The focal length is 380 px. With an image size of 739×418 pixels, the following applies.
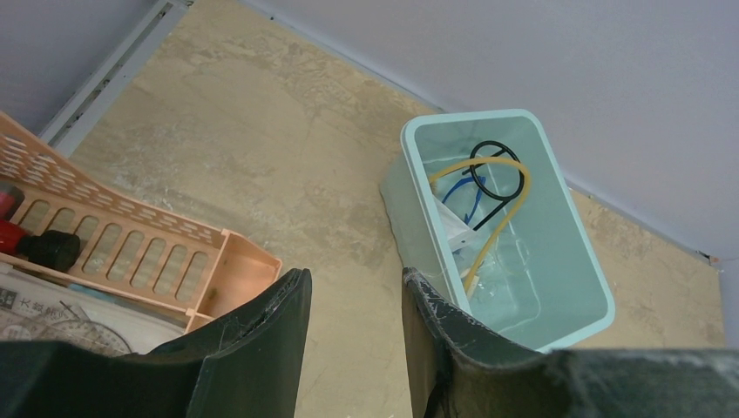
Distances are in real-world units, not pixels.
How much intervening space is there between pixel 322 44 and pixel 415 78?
0.516 ft

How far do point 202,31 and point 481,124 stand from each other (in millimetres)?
408

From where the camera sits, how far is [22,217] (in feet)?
1.25

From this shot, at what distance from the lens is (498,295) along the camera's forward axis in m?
0.56

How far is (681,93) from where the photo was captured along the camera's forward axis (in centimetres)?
49.7

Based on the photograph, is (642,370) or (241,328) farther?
(241,328)

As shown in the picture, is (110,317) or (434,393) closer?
(434,393)

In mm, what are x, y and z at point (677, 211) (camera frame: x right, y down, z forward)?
(575, -3, 703)

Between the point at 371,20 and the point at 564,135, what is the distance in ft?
1.20

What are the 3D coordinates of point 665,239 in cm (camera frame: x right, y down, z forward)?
(59.0, 5.4, 75.2)

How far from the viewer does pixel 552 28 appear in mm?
474

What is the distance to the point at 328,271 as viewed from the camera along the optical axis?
0.48 m

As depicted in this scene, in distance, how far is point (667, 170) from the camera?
623 mm

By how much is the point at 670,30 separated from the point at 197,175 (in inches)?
23.29

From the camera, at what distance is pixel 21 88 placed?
396 millimetres

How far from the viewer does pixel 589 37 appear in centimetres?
46.8

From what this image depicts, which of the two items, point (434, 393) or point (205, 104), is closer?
point (434, 393)

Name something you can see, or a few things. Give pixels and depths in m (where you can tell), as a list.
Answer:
- black ring stand [488,171]
- teal bin [572,209]: 0.470 m
